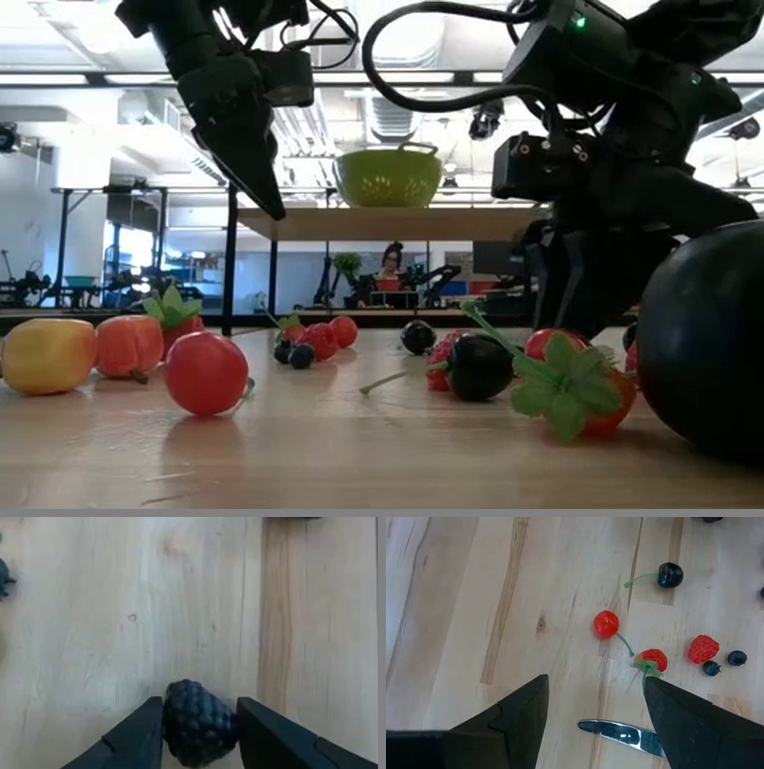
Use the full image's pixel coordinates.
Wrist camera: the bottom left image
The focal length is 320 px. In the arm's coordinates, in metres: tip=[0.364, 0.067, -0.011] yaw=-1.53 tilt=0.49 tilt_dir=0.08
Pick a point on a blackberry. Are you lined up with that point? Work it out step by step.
Blackberry: at (197, 722)
Going straight down, the gripper lands at: (206, 716)
Error right in the picture ≈ -0.004 m
Error up in the picture ≈ -0.002 m
Picture right, in the arm's axes = (cos(yaw), sin(yaw)) = (cos(-1.53), sin(-1.53)) = (0.041, -0.999)
Picture up, in the arm's axes = (-sin(yaw), cos(yaw)) = (0.999, 0.041)
Move = error right * picture right + error up * picture up = -0.004 * (0.041, -0.999) + (-0.002) * (0.999, 0.041) = (-0.002, 0.004) m
Goal = tip + move = (0.364, 0.067) + (-0.002, 0.004) = (0.362, 0.071) m
Distance to move = sqrt((-0.002)^2 + 0.004^2) = 0.004 m
Lined up (within 0.02 m)? 0.004 < 0.02, so yes
